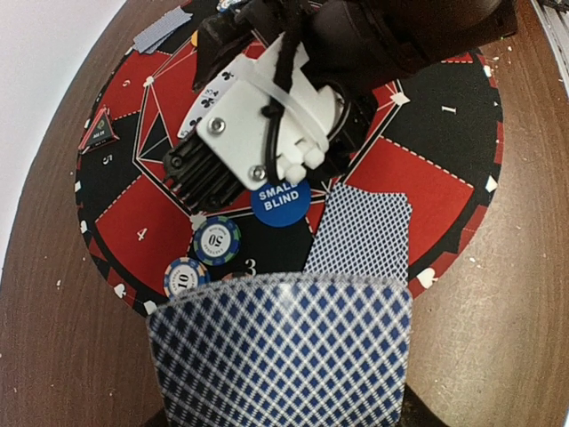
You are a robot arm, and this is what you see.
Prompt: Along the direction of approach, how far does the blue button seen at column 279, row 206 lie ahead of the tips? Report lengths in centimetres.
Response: 15.2cm

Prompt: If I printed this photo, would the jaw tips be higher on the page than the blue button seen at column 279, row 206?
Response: no

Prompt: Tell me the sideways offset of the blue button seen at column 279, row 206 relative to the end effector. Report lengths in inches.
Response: 0.5in left

